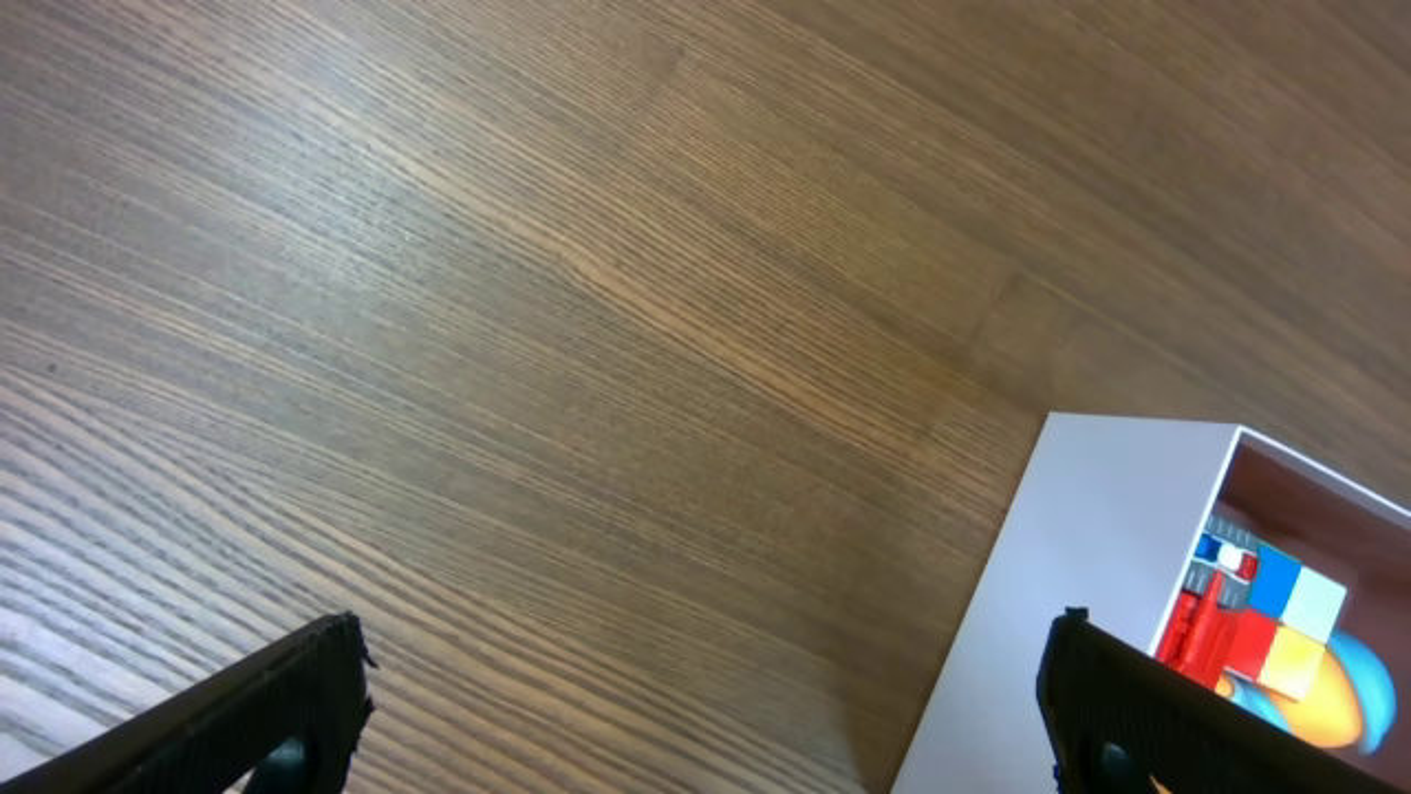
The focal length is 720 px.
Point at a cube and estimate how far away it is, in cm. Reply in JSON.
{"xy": [1315, 598], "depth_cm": 27.2}
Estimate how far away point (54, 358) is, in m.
0.241
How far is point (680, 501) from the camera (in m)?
0.280
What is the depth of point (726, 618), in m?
0.284
